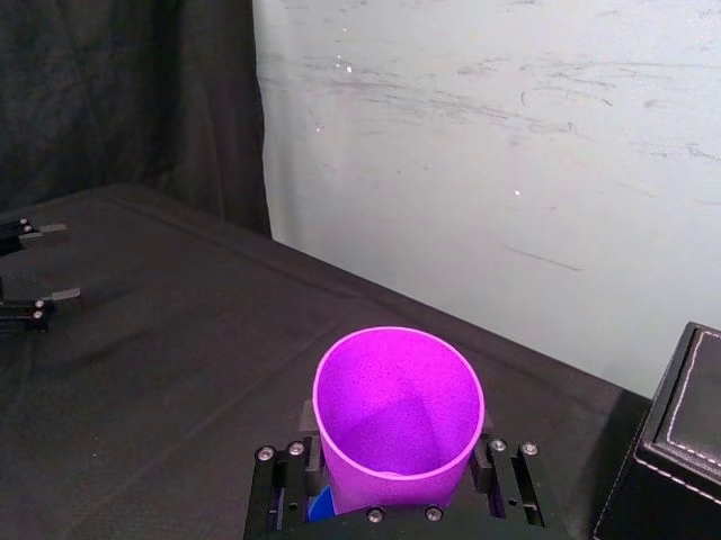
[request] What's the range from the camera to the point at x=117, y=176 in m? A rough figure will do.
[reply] The point at x=117, y=176 sits about 0.78 m away.
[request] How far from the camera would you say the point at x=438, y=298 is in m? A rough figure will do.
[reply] 0.81 m or so.
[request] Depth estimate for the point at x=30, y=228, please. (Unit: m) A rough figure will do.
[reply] The depth is 0.37 m.
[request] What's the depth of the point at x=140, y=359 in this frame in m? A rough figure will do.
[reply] The point at x=140, y=359 sits about 0.40 m away.
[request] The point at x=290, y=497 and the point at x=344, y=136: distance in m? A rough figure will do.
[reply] About 0.73 m.
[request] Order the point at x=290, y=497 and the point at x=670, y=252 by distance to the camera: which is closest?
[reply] The point at x=290, y=497 is nearer.
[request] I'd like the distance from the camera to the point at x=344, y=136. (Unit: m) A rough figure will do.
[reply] The point at x=344, y=136 sits about 0.80 m away.
